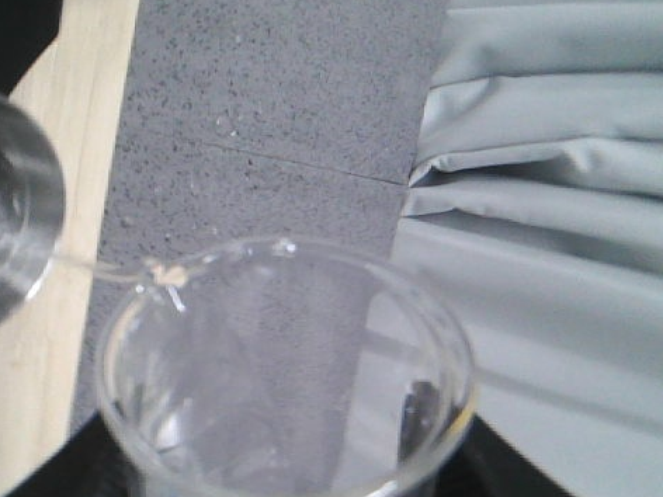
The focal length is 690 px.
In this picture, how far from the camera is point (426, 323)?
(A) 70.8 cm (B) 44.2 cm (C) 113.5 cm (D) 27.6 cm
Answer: (D)
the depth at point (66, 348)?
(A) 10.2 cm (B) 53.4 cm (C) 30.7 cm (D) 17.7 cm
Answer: (C)
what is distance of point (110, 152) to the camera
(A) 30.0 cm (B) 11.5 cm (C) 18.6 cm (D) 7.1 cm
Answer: (A)
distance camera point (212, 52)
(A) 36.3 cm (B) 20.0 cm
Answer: (A)
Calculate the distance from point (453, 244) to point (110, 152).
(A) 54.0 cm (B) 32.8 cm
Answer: (B)
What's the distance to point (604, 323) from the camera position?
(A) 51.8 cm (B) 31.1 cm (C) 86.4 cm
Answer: (A)
